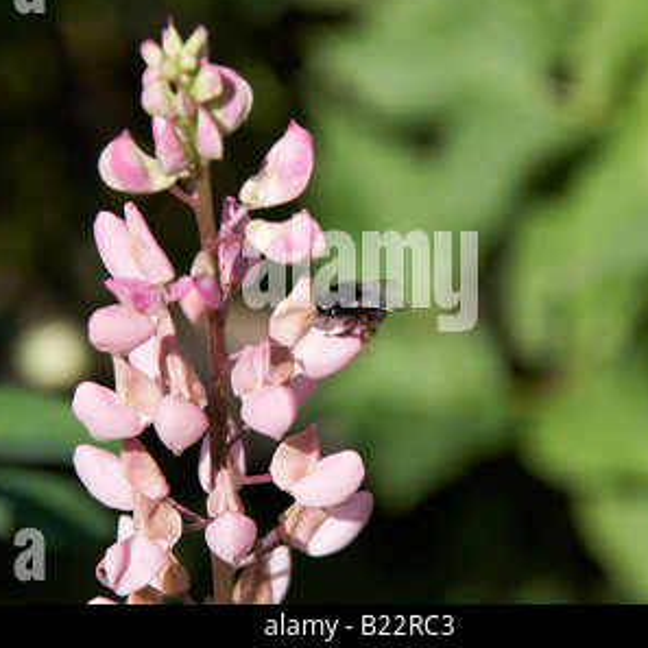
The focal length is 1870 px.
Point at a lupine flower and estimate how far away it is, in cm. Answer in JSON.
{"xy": [243, 376], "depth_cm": 29.9}
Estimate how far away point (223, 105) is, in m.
0.30
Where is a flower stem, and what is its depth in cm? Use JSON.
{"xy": [217, 369], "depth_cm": 30.3}
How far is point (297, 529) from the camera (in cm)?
31.7
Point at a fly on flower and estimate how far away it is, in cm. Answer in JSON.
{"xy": [358, 306], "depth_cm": 32.0}
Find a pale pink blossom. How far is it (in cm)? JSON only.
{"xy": [315, 472], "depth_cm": 30.5}
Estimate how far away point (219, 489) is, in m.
0.30
